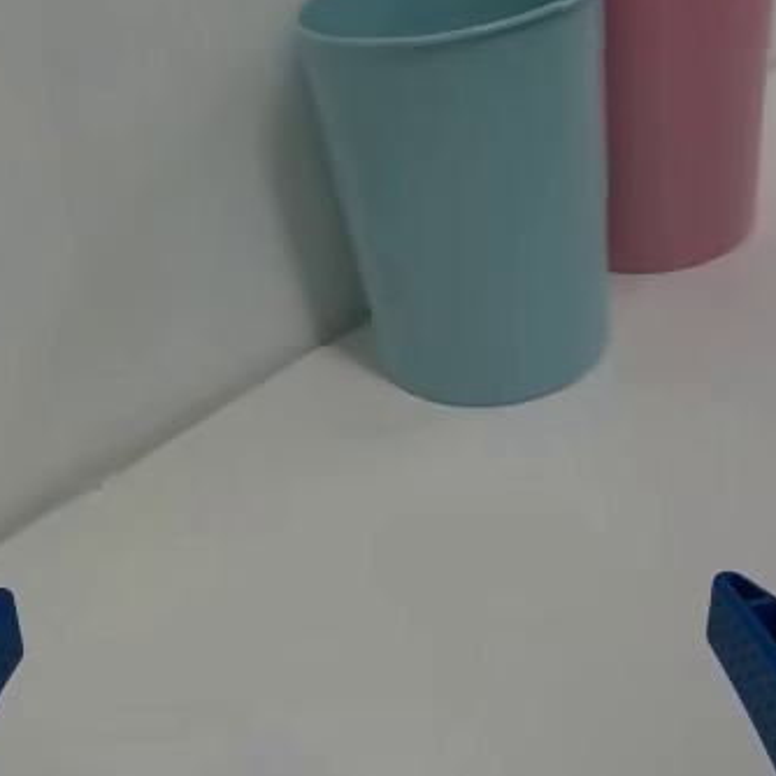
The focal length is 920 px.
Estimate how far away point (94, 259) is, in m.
0.51
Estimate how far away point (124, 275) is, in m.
0.52
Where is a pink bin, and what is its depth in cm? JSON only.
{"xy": [688, 3], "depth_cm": 51.1}
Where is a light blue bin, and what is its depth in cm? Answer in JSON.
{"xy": [468, 131], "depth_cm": 43.7}
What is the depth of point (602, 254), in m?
0.53
